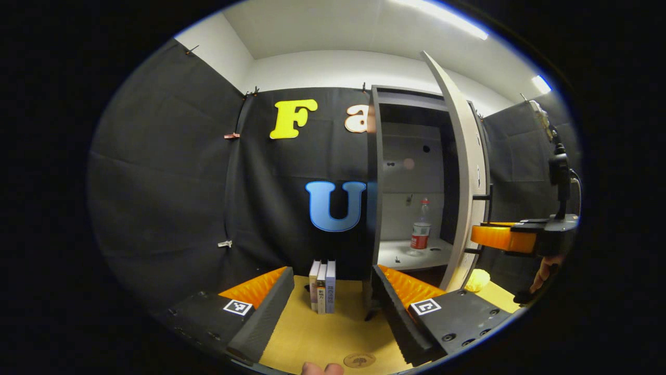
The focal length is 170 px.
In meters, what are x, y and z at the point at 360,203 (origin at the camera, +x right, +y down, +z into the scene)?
(0.157, 0.093, 0.904)

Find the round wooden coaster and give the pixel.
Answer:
(359,360)

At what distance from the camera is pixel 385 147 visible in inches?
29.04

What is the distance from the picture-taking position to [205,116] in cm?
62.2

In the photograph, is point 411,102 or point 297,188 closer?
point 411,102

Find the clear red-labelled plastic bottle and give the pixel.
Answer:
[420,229]

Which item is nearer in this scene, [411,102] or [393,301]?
[393,301]

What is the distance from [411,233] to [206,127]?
4.018 feet

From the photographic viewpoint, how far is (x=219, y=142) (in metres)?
0.767

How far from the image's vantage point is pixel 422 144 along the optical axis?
72.0 centimetres

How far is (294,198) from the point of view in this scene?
92.0cm

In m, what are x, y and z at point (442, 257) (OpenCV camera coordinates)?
(0.399, 0.280, 0.455)

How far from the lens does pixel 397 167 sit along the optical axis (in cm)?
72.7

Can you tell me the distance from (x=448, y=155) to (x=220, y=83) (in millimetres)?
1355

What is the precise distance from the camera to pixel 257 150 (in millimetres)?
917

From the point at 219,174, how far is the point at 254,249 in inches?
21.78

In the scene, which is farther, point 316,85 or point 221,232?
point 316,85

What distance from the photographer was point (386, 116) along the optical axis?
637 mm

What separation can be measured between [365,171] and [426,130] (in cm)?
43.5
